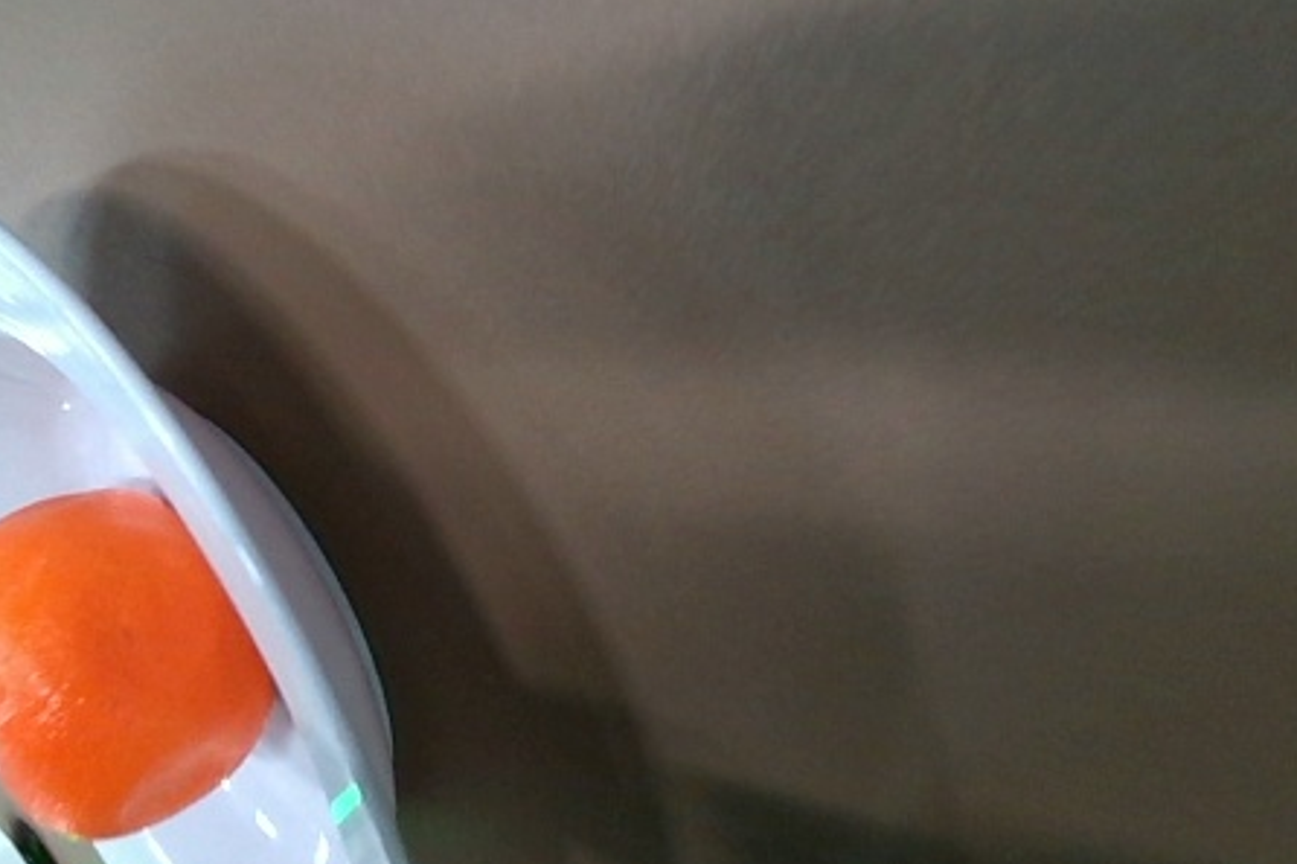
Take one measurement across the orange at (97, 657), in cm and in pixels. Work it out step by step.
Actual size ≈ 6.7 cm
Endpoints: (19, 512), (178, 807)
Apparent size = sqrt((178 - 19)^2 + (807 - 512)^2) = 335 px
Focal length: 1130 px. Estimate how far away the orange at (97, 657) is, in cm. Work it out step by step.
Distance = focal length * actual size / apparent size = 1130 * 6.7 / 335 = 22.6 cm
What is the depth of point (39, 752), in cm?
21.0
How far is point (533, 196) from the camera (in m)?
0.140
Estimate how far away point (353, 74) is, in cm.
15.7
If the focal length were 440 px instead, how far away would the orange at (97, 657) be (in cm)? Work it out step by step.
Distance = focal length * actual size / apparent size = 440 * 6.7 / 335 = 8.8 cm
